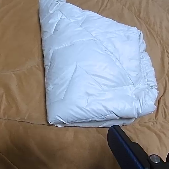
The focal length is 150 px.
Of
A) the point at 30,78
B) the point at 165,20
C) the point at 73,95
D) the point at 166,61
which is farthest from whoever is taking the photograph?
the point at 165,20

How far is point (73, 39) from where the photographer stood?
38.8cm

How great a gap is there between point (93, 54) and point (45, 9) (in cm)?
22.9

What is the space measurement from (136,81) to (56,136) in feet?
0.813

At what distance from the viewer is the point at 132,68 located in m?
0.390

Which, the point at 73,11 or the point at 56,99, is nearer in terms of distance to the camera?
the point at 56,99

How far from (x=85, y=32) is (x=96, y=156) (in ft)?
1.059

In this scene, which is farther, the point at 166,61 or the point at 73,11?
the point at 166,61

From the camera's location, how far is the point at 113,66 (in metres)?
0.374

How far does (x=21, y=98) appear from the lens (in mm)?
386

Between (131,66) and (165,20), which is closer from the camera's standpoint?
(131,66)

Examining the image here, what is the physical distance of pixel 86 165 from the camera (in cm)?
35.6

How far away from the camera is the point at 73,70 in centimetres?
35.7

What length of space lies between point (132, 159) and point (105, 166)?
33.2 centimetres

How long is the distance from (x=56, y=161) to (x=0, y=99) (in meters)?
0.222

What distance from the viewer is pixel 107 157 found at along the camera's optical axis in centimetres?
37.7

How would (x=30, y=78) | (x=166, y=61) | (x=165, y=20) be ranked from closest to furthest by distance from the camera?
(x=30, y=78), (x=166, y=61), (x=165, y=20)

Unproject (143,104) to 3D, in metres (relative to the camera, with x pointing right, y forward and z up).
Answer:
(0.150, 0.365, -0.049)

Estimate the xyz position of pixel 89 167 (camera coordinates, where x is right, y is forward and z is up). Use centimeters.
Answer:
(2.4, 35.5, -20.9)

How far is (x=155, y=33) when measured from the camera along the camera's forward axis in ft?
2.103

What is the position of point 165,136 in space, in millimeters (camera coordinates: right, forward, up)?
(283, 448, -166)

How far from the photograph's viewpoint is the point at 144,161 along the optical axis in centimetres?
7.6

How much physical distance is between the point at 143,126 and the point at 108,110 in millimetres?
189
